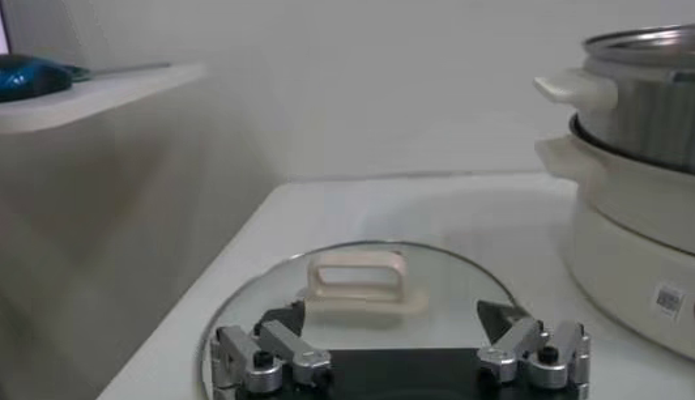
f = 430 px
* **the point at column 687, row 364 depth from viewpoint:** 0.300 meters
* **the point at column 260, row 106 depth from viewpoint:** 0.709 meters
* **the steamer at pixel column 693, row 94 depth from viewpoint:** 0.244 meters
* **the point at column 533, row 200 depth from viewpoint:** 0.578 meters
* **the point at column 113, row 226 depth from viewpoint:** 0.846 meters
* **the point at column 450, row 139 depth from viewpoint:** 0.679 meters
